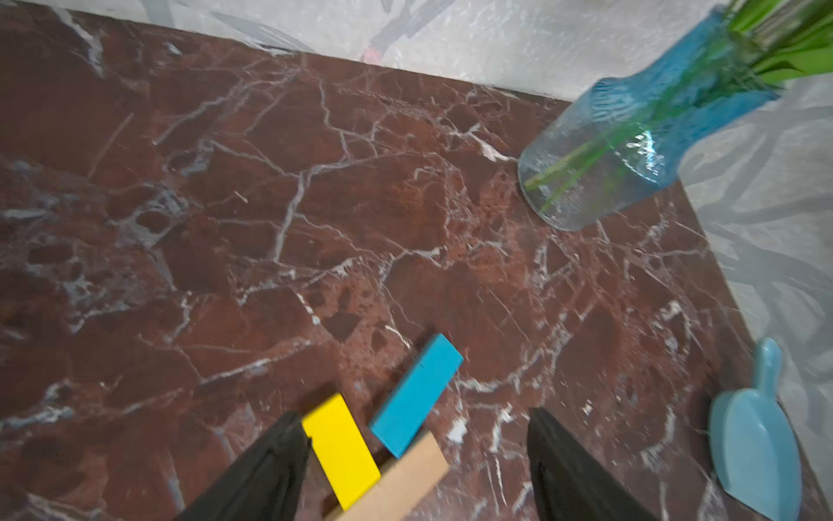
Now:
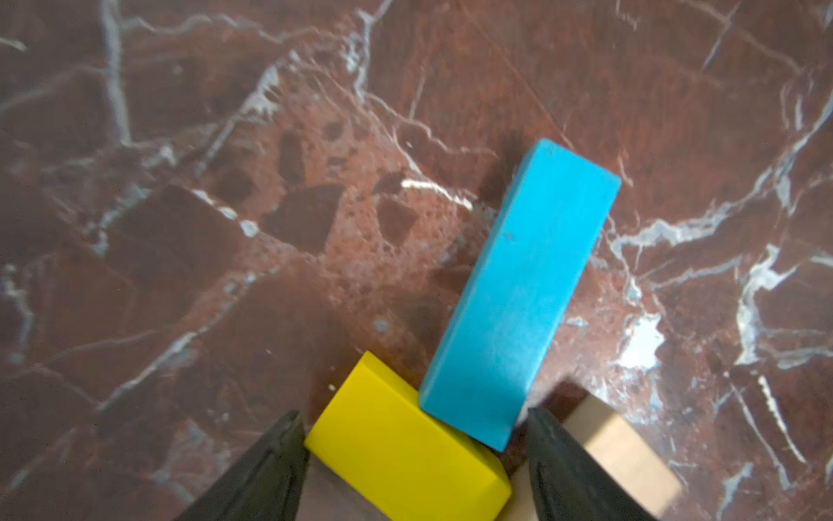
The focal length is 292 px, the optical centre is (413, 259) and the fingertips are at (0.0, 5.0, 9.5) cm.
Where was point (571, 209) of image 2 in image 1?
[444, 362]
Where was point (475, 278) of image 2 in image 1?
[405, 379]
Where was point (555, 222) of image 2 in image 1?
[438, 366]
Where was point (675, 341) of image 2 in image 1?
[470, 433]
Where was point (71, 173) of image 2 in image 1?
[243, 263]
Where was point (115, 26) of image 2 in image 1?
[292, 213]
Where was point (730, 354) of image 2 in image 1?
[488, 445]
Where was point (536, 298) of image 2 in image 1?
[424, 396]
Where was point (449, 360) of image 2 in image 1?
[386, 408]
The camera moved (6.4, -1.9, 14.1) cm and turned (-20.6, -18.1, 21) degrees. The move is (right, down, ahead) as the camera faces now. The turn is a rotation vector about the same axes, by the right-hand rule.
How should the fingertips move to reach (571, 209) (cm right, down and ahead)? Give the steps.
In image 1: (444, 362)
Lens distortion: small, but non-square pixels can throw off triangulation
Estimated depth: about 9.3 cm
Right of the camera = (x - centre x) * depth / focal length = (571 - 413) * 9.3 / 292 = 5.0 cm
Down from the camera = (y - centre y) * depth / focal length = (209 - 259) * 9.3 / 292 = -1.6 cm
From the fingertips = (right, down, depth) - fingertips = (5.0, -1.6, 9.3) - (0.0, 5.0, 9.5) = (5.0, -6.6, -0.2) cm
Would the fingertips close on that exact spot? no
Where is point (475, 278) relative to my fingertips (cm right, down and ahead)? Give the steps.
In image 1: (405, 379)
Lens distortion: small, but non-square pixels can throw off triangulation
Estimated depth: about 9.4 cm
Right of the camera = (x - centre x) * depth / focal length = (475 - 413) * 9.4 / 292 = 2.0 cm
Down from the camera = (y - centre y) * depth / focal length = (278 - 259) * 9.4 / 292 = 0.6 cm
From the fingertips = (right, down, depth) - fingertips = (2.0, 0.6, 9.4) - (0.0, 5.0, 9.5) = (2.0, -4.4, -0.1) cm
Would the fingertips close on that exact spot? no
